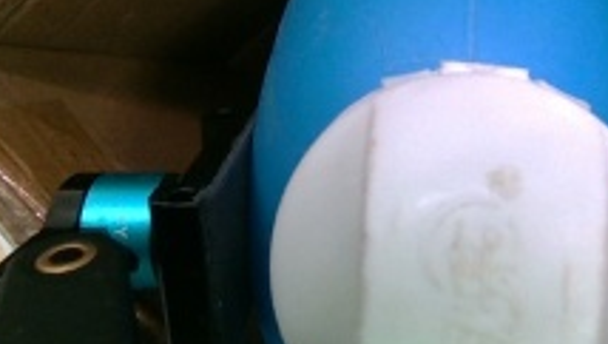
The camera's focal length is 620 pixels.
Judging by eye, pixel (103, 257) is 7.4 cm from the camera.
Between pixel (103, 257) and pixel (186, 316), the distance is 1.5 cm.
In this image, the depth of pixel (186, 316) is roughly 8.3 cm.
Along the camera's viewing axis, pixel (100, 194) is 8.4 cm out.
